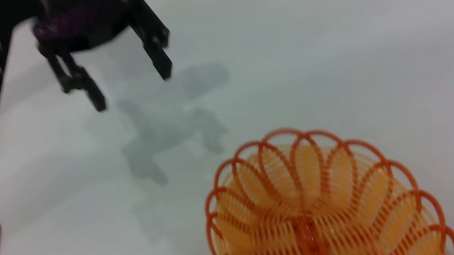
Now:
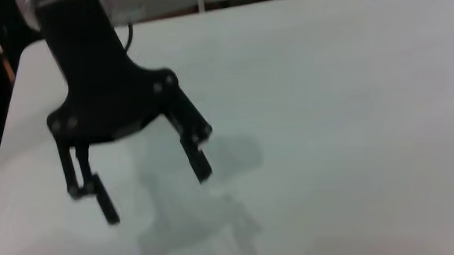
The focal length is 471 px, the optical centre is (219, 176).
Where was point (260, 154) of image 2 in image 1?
[227, 75]
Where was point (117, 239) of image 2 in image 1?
[105, 150]
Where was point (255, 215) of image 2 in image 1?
[224, 119]
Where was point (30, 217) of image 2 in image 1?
[28, 144]
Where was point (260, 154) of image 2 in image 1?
[226, 74]
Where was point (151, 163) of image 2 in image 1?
[131, 93]
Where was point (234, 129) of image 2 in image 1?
[203, 59]
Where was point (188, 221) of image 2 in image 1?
[166, 130]
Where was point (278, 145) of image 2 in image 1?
[242, 66]
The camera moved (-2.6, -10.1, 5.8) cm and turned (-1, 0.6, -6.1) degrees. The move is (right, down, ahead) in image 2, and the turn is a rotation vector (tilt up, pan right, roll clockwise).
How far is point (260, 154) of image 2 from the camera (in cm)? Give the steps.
In image 1: (227, 75)
Lens distortion: small
Without the rotation = (227, 75) rotated by (1, -0.6, 6.1) degrees = (233, 68)
Parallax in y = 68 − 154 = -86 px
Pixels from centre = 68 − 176 = -108 px
Depth = (focal length × move down − pixels from centre × move ahead) / parallax = (471 × (-10.1) − (-108) × 5.8) / (-86) = (-4757.1 − (-626.4)) / (-86) = -4130.7 / (-86) = 48.0 cm
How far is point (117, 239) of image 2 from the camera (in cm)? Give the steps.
In image 1: (105, 150)
Lens distortion: small
Without the rotation = (105, 150) rotated by (1, -0.6, 6.1) degrees = (103, 129)
Parallax in y = 129 − 239 = -110 px
Pixels from centre = 129 − 176 = -47 px
Depth = (focal length × move down − pixels from centre × move ahead) / parallax = (471 × (-10.1) − (-47) × 5.8) / (-110) = (-4757.1 − (-272.6)) / (-110) = -4484.5 / (-110) = 40.8 cm
